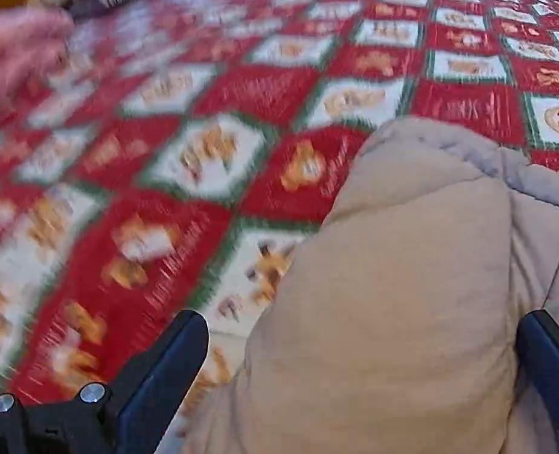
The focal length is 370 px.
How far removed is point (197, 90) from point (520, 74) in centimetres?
32.4

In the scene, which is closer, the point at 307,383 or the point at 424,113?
the point at 307,383

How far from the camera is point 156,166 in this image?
26.0 cm

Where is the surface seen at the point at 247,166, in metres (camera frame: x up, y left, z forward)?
(0.041, 0.022, 0.251)

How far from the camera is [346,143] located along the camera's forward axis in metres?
0.253

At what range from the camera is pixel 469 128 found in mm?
245

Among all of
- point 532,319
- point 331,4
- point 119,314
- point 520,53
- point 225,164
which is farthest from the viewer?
point 331,4

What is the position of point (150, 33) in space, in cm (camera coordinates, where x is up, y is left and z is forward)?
(31.3, 23.4, 53.9)

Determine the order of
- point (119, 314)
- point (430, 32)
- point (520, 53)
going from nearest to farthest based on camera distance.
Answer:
point (119, 314)
point (520, 53)
point (430, 32)

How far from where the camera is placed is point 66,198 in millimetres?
253

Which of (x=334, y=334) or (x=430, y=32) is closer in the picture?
(x=334, y=334)

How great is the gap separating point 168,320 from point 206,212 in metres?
0.074

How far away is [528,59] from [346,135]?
0.878 feet

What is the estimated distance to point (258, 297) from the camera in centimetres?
18.2

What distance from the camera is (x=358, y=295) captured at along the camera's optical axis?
105mm

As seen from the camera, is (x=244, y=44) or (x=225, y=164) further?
(x=244, y=44)

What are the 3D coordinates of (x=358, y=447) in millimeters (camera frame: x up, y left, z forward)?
(-55, -17, 80)

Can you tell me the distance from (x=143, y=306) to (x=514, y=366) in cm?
16.7

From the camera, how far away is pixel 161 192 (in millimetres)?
241

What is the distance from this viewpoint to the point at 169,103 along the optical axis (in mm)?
323

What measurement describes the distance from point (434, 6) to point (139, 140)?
19.32 inches

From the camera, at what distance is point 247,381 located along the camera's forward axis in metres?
0.101
